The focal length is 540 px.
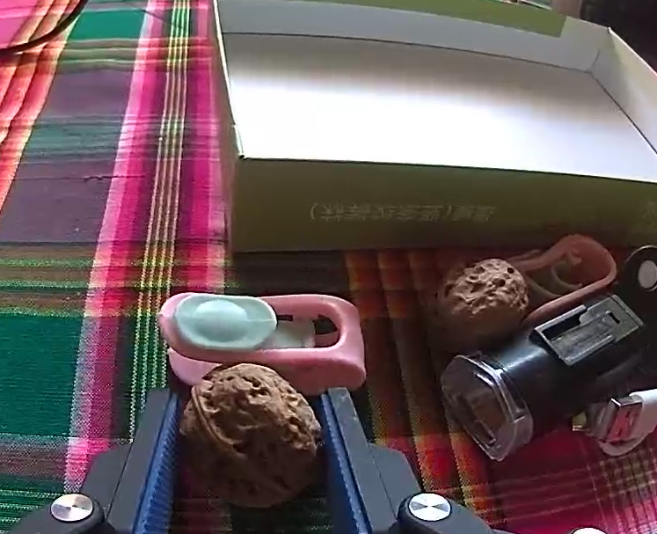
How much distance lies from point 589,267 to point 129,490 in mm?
151

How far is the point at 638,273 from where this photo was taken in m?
0.161

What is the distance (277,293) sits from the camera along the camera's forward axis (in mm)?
154

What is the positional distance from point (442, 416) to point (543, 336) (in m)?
0.034

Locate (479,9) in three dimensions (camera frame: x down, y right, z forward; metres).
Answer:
(-0.135, 0.085, 0.259)

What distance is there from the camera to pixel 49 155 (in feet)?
0.569

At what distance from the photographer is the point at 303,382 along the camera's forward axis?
0.392 ft

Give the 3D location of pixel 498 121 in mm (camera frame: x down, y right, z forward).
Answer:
(-66, 80, 237)

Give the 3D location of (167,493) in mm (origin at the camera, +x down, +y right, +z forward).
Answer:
(42, -28, 90)

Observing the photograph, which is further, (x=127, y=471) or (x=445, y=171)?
(x=445, y=171)

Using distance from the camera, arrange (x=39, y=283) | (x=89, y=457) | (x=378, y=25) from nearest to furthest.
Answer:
1. (x=89, y=457)
2. (x=39, y=283)
3. (x=378, y=25)

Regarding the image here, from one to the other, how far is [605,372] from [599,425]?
0.014 metres

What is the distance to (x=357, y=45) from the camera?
10.15 inches

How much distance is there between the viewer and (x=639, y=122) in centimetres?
26.8

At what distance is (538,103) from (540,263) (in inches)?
5.35

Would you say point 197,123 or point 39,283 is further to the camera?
point 197,123

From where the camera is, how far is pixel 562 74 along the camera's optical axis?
29.0cm

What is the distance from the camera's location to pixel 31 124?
18.2 cm

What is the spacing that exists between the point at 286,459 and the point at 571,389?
0.076 metres

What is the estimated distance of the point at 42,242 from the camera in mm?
148

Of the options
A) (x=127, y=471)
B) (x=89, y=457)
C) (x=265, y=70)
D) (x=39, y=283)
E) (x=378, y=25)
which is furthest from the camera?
(x=378, y=25)

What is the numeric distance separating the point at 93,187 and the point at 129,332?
0.196 ft

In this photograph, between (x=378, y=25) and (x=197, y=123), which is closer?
(x=197, y=123)
